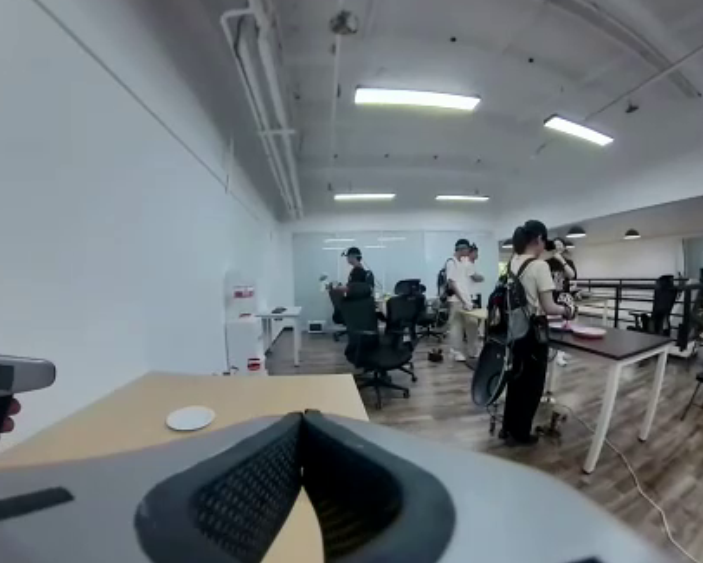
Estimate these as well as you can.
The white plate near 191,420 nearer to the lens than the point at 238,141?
yes
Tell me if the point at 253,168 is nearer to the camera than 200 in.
yes
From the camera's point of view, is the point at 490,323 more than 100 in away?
no
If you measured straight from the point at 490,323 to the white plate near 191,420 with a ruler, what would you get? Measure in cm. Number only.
176.3
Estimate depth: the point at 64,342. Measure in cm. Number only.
52.2
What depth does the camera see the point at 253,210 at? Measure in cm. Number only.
313.1
